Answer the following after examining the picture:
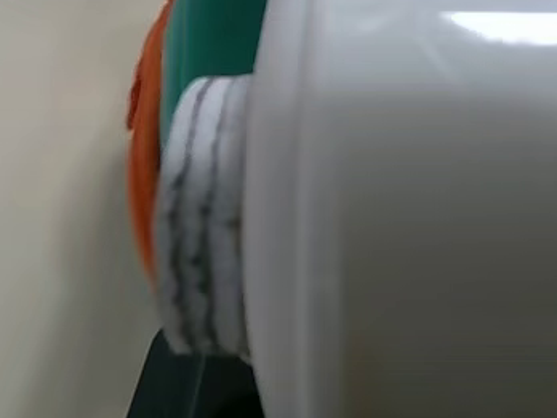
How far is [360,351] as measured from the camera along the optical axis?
62mm

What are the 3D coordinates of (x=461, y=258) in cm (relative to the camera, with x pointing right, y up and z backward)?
(1.8, -0.5, -5.9)

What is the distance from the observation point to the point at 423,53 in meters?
0.061

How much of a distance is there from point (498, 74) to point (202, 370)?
0.151 ft

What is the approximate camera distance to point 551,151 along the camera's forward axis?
5.8 cm

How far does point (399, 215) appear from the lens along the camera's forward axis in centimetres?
6.0

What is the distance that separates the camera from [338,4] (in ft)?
0.212

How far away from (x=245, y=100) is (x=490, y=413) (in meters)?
0.041

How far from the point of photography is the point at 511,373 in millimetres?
61

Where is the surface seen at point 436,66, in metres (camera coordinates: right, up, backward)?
(0.016, 0.014, -0.060)

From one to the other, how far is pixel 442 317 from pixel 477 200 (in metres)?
0.012

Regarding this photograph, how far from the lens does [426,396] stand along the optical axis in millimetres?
63

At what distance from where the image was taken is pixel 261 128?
0.207ft

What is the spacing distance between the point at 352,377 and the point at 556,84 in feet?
0.115

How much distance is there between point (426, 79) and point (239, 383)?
0.040 m

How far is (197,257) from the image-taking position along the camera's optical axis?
6.5 cm

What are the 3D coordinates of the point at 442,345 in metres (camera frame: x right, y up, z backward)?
(0.016, -0.013, -0.061)
